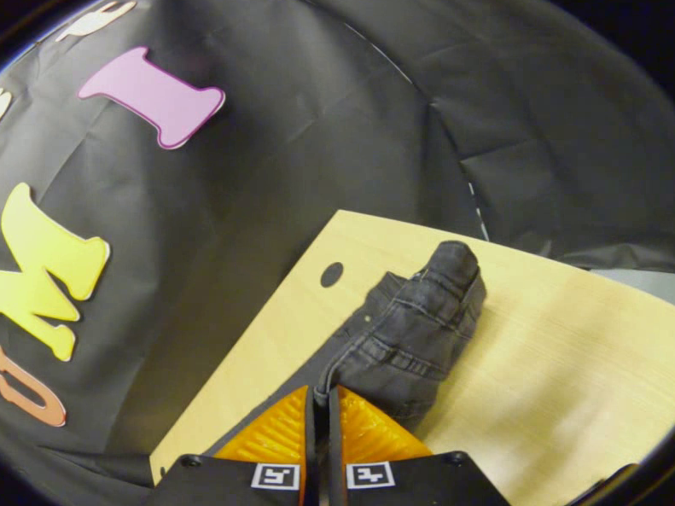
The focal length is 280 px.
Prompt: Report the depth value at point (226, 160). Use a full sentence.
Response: In this image, the depth of point (226, 160) is roughly 47cm.

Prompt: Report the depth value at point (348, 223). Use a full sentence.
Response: In this image, the depth of point (348, 223) is roughly 59cm.

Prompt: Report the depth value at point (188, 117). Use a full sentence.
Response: In this image, the depth of point (188, 117) is roughly 39cm.

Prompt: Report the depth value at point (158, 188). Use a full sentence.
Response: In this image, the depth of point (158, 188) is roughly 40cm.

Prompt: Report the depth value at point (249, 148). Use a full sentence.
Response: In this image, the depth of point (249, 148) is roughly 49cm.

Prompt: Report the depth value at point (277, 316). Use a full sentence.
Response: In this image, the depth of point (277, 316) is roughly 54cm.

